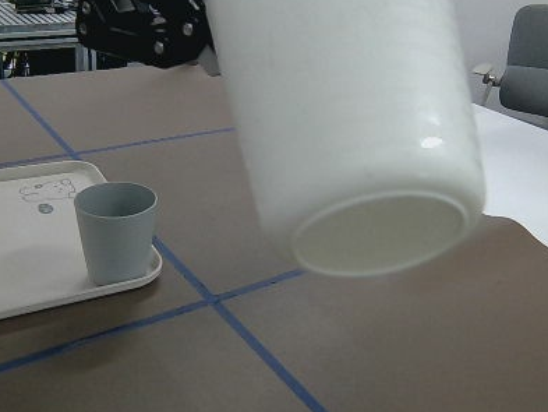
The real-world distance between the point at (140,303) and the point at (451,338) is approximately 29 centimetres.
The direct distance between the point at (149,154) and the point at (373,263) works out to 74 centimetres.
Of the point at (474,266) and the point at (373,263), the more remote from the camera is the point at (474,266).
